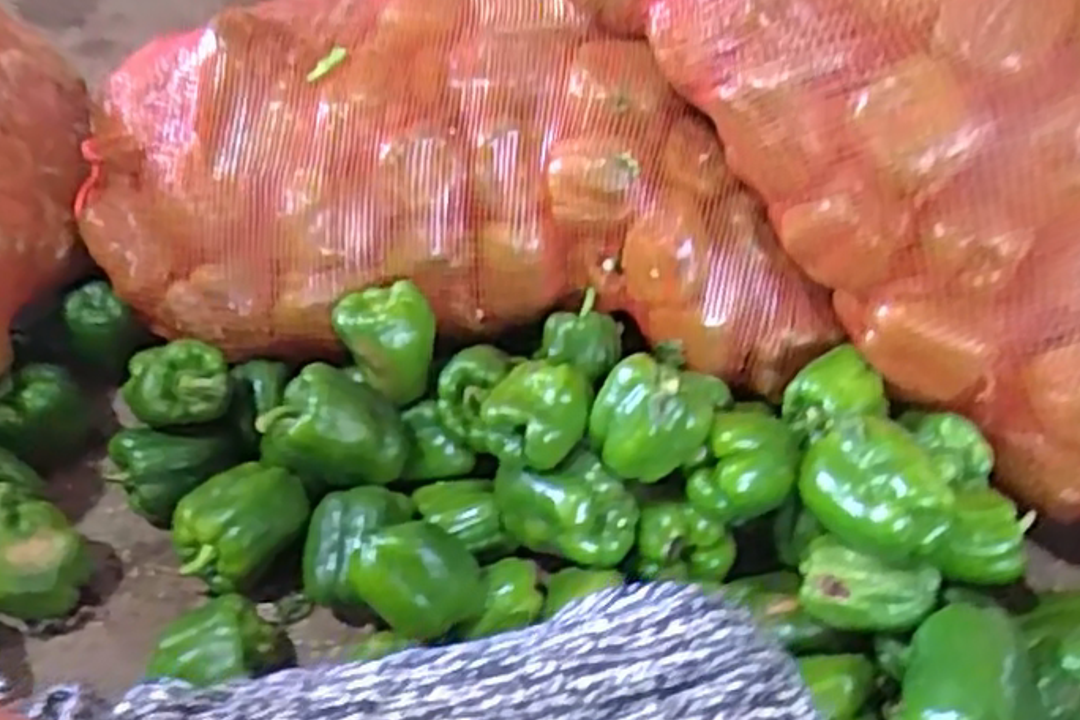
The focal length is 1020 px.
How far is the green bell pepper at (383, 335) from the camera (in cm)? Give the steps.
Endpoints: (358, 290), (423, 395)
Physical span ≈ 10.7 cm
Span in the image = √((423 − 358)² + (395 − 290)²) = 123 px
Depth = focal length × physical span / span in the image = 1020 × 10.7 / 123 = 88.7 cm
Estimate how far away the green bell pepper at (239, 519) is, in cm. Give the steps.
Endpoints: (183, 575), (288, 470)
Physical span ≈ 12.2 cm
Span in the image = √((288 − 183)² + (575 − 470)²) = 148 px
Depth = focal length × physical span / span in the image = 1020 × 12.2 / 148 = 84.1 cm
